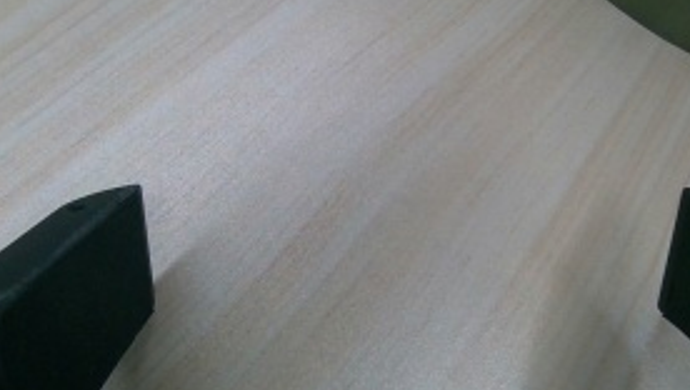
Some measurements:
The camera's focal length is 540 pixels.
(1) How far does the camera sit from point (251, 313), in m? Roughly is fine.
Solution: It's roughly 0.10 meters from the lens.
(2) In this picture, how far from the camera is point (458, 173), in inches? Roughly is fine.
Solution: Roughly 5 inches.
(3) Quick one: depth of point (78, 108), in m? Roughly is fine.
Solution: I'd estimate 0.12 meters.
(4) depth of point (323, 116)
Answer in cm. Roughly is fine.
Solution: Maybe 13 centimeters.
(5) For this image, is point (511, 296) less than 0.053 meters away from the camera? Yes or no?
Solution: No.
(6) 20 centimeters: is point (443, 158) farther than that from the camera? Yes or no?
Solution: No.
